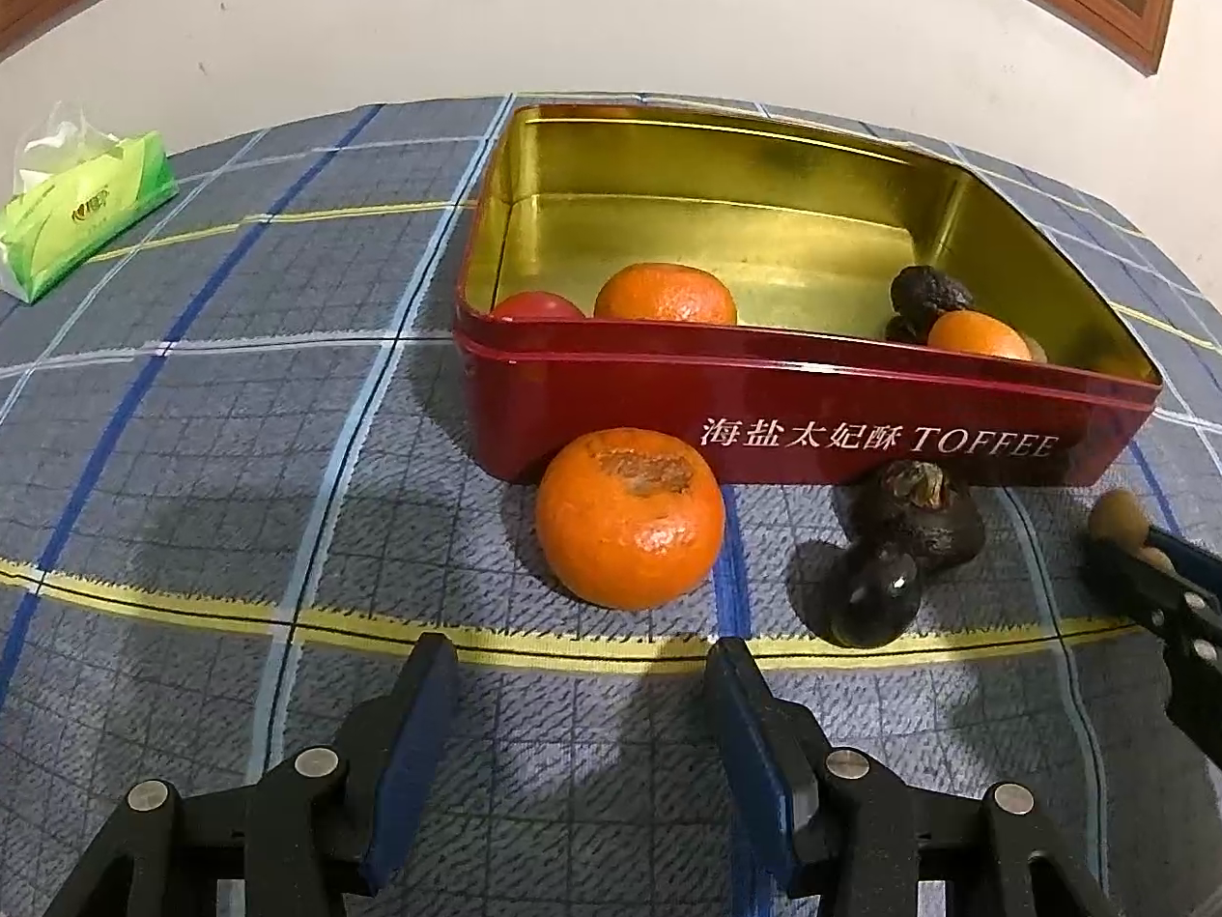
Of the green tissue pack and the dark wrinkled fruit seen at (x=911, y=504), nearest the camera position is the dark wrinkled fruit.
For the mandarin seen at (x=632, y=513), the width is 4.0 centimeters.
